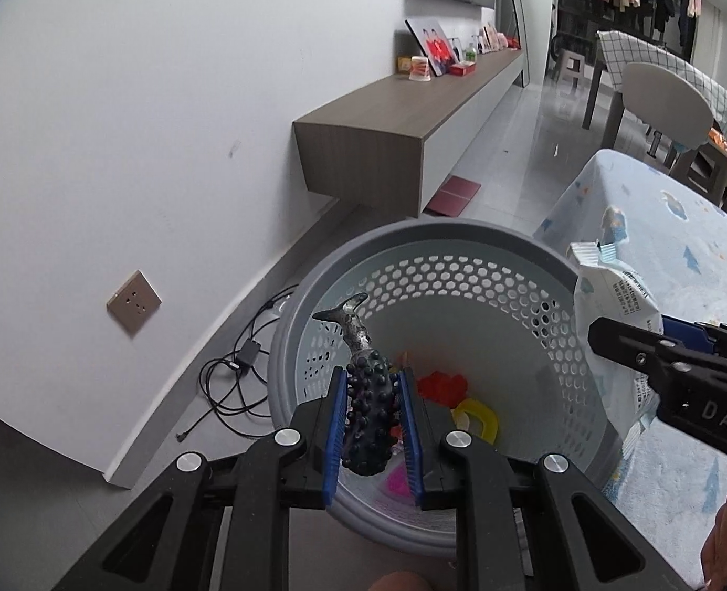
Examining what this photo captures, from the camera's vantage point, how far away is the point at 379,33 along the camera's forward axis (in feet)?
2.507

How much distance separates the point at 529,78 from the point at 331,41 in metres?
2.991

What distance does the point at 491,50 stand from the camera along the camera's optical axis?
60.36 inches

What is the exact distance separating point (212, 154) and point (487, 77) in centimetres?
103.9

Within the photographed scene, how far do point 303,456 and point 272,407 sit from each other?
113 mm

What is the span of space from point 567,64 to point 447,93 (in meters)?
3.484

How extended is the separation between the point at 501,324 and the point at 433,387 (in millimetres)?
124

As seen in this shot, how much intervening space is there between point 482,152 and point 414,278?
126.6cm

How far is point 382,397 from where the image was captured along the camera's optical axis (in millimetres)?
112

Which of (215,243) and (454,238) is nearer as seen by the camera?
(454,238)

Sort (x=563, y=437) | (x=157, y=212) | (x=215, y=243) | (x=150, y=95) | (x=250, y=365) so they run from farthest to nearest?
(x=250, y=365)
(x=215, y=243)
(x=157, y=212)
(x=150, y=95)
(x=563, y=437)

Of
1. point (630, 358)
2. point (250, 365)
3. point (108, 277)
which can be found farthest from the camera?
point (250, 365)

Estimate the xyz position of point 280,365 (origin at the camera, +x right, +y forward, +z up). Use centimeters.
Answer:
(-5.2, 19.4, -4.3)

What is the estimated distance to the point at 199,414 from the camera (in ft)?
2.065

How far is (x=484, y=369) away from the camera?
0.369 m

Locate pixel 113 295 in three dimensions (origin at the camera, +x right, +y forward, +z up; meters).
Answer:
(-0.421, 0.421, 0.001)

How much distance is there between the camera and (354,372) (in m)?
0.120

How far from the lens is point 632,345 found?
0.100 m

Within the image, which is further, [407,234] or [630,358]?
[407,234]

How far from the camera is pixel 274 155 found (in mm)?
656

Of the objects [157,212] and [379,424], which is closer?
[379,424]

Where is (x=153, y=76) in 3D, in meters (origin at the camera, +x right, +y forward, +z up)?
(-0.334, 0.335, 0.342)

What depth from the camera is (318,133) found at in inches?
25.66
